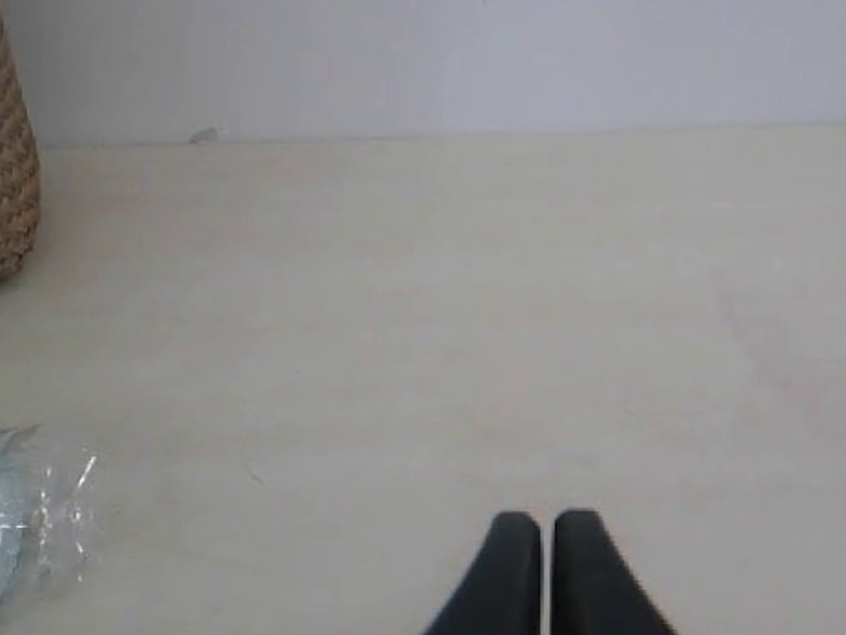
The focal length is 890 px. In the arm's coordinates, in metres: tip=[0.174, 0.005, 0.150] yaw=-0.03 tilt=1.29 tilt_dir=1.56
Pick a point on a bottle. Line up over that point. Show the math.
Bottle: at (37, 517)
Where the gripper would land: below the picture
Gap right in the picture ≈ -0.207 m
Gap up in the picture ≈ 0.164 m
Picture right, in the arm's axes = (cos(yaw), sin(yaw)) = (cos(-0.03), sin(-0.03)) = (1.000, -0.030)
Picture up, in the arm's axes = (-sin(yaw), cos(yaw)) = (0.030, 1.000)
Move = gap right × picture right + gap up × picture up = -0.207 × (1.000, -0.030) + 0.164 × (0.030, 1.000) = (-0.202, 0.170) m
Goal = tip + move = (0.174, 0.005) + (-0.202, 0.170) = (-0.028, 0.175) m
Distance to move = √((-0.202)² + 0.170²) = 0.264 m
Lined up before the move (within 0.02 m)? 0.264 ≥ 0.02, so no
